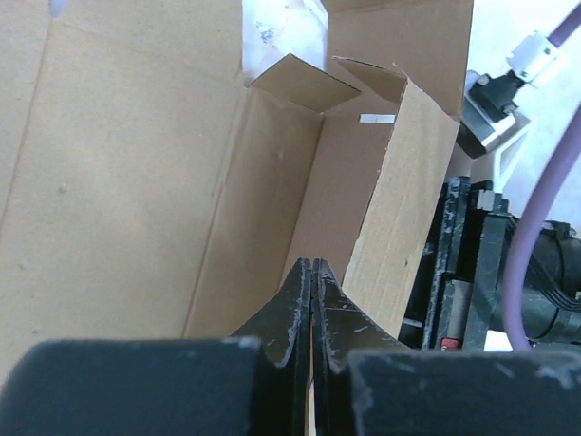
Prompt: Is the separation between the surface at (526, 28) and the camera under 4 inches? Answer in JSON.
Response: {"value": false}

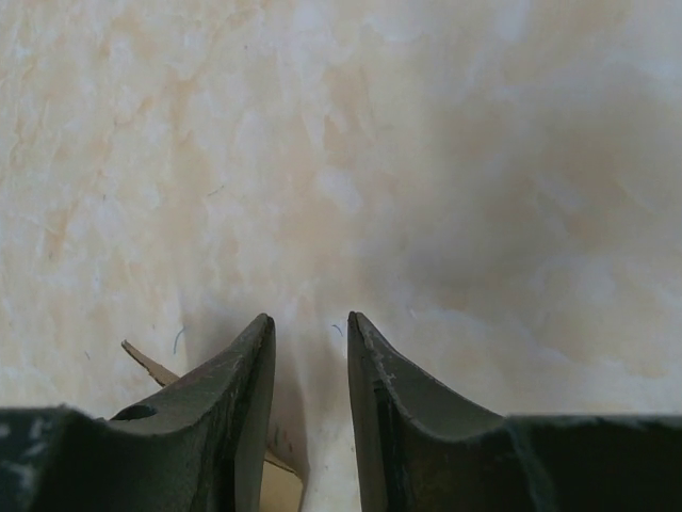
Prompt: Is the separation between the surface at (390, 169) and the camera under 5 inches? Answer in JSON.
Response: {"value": false}

